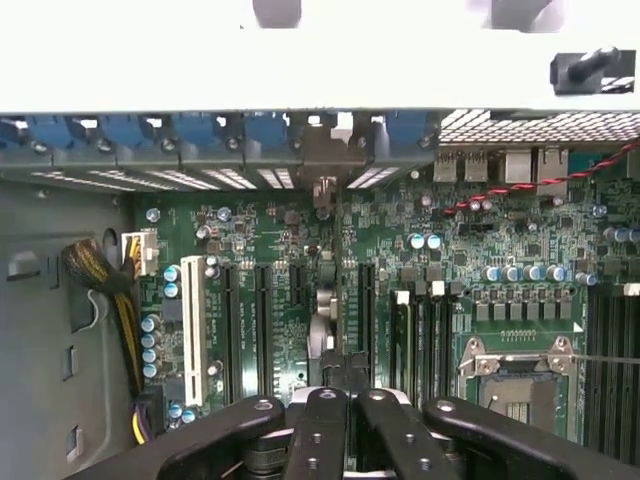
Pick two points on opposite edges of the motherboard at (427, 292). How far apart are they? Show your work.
Actual size ~ 27.9 cm
Edge pixels: (141, 283), (601, 298)
Size in the image = sqrt((601 - 141)**2 + (298 - 283)**2) = 460 px
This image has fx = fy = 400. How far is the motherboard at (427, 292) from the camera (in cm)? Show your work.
Distance from the camera = focal length * actual size / size in the image = 400 * 27.9 / 460 = 24.3 cm
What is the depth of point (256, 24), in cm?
24.5
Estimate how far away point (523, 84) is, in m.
0.086
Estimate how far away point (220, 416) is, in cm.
9.4
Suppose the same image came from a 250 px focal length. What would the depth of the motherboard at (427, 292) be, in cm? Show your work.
Distance from the camera = focal length * actual size / size in the image = 250 * 27.9 / 460 = 15.2 cm
